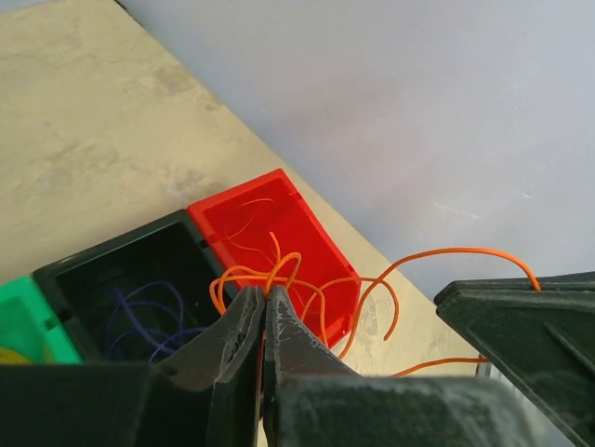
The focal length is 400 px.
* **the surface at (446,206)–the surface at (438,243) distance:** 6.0 centimetres
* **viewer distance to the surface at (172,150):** 44.4 centimetres
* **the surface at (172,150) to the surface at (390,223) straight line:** 30.3 centimetres
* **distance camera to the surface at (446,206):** 50.8 centimetres
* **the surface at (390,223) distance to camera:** 55.9 centimetres
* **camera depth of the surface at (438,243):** 54.4 centimetres
